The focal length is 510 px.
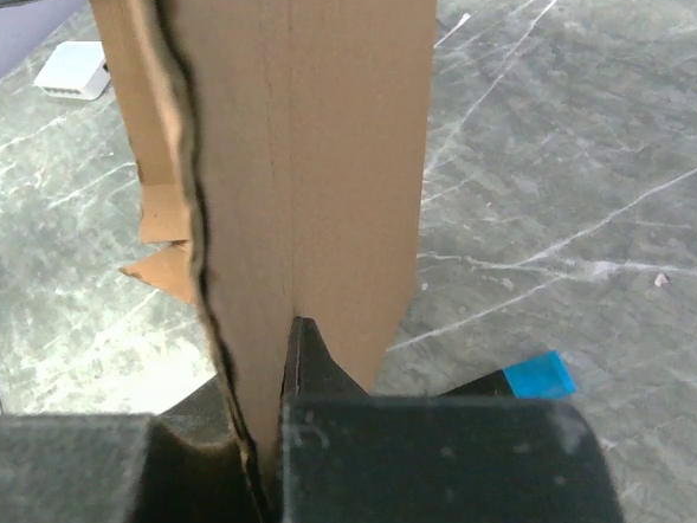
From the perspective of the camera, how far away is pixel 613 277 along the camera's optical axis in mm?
326

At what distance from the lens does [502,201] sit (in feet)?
1.22

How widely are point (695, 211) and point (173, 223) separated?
0.40 m

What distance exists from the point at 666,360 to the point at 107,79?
61.6 cm

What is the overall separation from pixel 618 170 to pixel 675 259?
0.07m

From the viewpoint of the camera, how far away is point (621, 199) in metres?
0.34

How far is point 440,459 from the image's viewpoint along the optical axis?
32mm

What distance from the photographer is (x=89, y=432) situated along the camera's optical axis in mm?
32

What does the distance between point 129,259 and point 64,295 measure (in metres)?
0.08

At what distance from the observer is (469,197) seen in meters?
0.38

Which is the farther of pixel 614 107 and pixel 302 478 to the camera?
pixel 614 107

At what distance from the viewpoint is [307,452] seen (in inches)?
1.25

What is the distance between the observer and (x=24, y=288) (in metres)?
0.49

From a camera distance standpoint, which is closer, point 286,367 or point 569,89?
point 286,367

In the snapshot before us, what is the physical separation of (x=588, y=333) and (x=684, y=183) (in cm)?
11.6

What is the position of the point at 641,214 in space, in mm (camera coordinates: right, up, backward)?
(185, 30, -337)

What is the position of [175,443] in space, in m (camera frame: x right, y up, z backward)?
(-0.013, -0.014, -0.038)

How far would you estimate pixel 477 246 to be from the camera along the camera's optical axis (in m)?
0.36

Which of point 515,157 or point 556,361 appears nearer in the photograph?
point 556,361

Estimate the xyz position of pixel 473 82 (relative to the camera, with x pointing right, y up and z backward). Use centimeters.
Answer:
(10.1, 14.5, -42.3)

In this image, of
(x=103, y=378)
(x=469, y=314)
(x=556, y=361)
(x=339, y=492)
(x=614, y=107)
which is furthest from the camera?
(x=103, y=378)

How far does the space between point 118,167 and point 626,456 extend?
50.2cm

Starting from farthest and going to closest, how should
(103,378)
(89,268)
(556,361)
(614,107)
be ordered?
(89,268) > (103,378) > (614,107) > (556,361)
